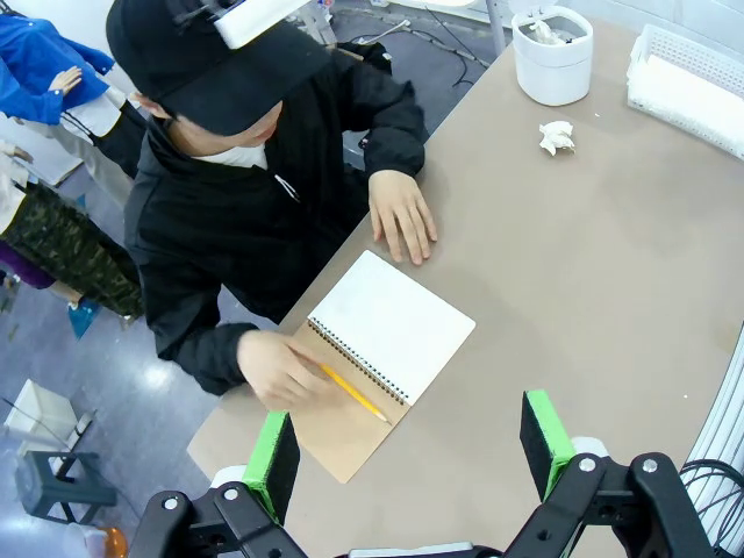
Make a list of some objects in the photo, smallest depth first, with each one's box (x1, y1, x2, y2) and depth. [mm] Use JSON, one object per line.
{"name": "black cap", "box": [107, 0, 329, 136], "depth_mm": 312}
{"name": "crumpled white paper", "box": [529, 20, 565, 45], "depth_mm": 582}
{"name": "spiral notebook", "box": [293, 251, 475, 482], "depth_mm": 583}
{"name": "white trash bin", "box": [509, 0, 594, 106], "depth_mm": 593}
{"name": "crumpled white paper", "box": [539, 121, 575, 156], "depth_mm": 618}
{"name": "gray plastic stool", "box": [15, 451, 117, 524], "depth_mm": 1172}
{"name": "white box", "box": [5, 379, 78, 455], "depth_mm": 1510}

